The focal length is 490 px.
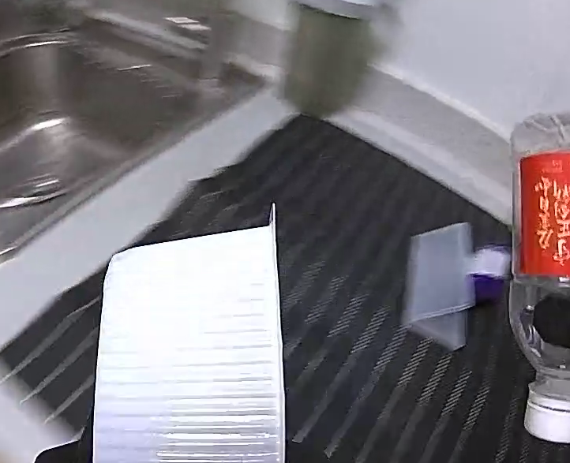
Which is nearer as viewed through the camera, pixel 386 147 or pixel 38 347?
pixel 38 347

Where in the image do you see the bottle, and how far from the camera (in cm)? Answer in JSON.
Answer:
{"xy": [559, 214], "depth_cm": 16.4}

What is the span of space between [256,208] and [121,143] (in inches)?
12.49

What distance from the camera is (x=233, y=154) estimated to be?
1.531ft

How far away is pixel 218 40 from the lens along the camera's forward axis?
0.531 metres

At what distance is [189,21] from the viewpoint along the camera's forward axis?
20.85 inches

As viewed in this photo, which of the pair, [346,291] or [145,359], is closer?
[145,359]

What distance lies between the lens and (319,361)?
32.4cm

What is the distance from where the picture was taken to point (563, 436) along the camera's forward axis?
165mm

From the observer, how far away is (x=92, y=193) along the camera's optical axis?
0.385 metres

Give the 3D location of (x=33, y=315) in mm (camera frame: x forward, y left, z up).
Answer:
(291, 168, -55)

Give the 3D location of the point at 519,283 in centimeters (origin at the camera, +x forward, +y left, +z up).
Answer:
(17.7, -9.5, -1.8)

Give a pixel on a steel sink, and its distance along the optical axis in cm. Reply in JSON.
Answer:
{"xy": [18, 128], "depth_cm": 62.5}

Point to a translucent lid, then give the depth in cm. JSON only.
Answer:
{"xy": [440, 285], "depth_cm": 36.5}

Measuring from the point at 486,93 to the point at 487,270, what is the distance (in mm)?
239

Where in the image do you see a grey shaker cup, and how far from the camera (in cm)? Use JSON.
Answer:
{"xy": [334, 49], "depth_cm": 50.5}

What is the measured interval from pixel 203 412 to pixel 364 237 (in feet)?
1.153

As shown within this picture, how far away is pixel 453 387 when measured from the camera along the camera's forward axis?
33.6 centimetres

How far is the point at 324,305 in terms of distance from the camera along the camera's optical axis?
35.7 cm

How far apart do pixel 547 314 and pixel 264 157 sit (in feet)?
1.142

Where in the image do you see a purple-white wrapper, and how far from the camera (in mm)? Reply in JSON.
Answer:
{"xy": [492, 270], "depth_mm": 396}

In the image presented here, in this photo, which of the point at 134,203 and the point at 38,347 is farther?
the point at 134,203

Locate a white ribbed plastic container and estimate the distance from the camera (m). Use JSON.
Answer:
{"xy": [192, 388], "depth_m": 0.085}
